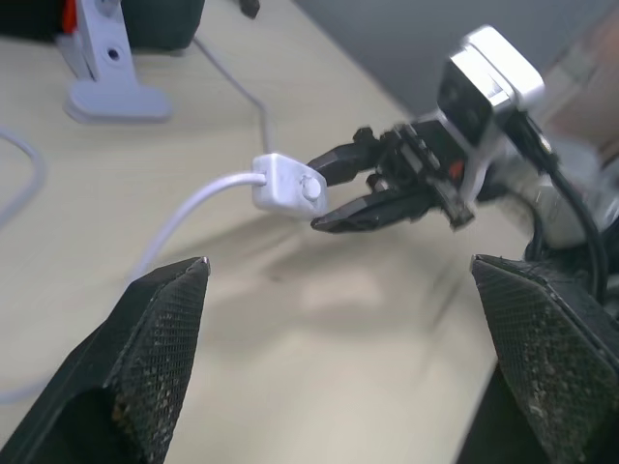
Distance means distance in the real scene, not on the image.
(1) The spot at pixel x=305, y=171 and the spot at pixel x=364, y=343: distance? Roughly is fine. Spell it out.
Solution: Thirteen centimetres
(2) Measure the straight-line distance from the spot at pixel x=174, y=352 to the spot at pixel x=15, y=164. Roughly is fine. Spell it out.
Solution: Twenty-one centimetres
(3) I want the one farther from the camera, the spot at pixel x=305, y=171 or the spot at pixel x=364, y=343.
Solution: The spot at pixel x=364, y=343
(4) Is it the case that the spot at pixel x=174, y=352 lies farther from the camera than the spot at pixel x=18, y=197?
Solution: No
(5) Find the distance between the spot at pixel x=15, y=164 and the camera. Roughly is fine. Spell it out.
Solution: Twenty-two centimetres
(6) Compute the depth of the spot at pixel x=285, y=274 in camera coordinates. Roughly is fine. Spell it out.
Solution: Twenty-seven centimetres
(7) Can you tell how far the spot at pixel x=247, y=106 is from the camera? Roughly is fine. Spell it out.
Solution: Thirty-eight centimetres
